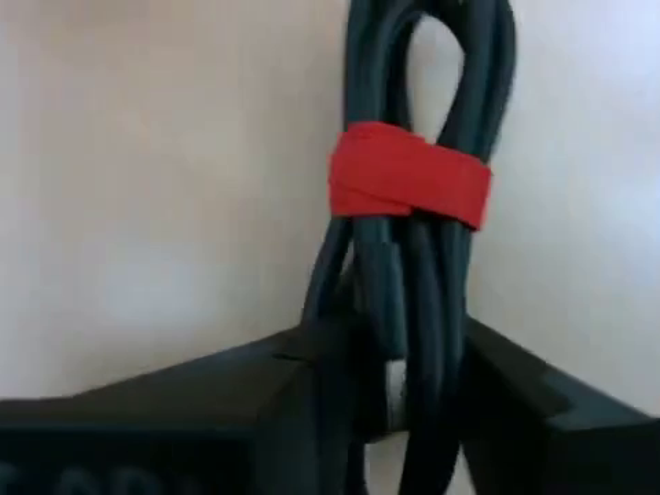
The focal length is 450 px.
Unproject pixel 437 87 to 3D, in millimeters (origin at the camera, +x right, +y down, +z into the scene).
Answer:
(27, -40, 111)

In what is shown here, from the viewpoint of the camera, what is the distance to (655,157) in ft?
0.369

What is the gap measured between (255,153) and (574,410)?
0.083 meters

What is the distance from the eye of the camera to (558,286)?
10.9cm

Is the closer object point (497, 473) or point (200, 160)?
point (497, 473)

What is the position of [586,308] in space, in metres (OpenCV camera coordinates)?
(0.065, 0.016, 0.109)

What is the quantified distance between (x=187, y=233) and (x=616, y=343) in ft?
0.358

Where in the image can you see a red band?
(406,172)

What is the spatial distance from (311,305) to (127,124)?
61 millimetres

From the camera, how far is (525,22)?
4.47 inches

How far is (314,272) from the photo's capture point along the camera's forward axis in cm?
9.2

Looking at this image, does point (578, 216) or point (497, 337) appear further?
point (578, 216)

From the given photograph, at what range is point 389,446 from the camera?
103 mm

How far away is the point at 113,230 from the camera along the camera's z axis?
0.339 feet

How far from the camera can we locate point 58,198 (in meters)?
0.103

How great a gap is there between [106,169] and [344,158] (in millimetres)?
59

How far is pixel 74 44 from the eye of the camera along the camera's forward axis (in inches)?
4.16
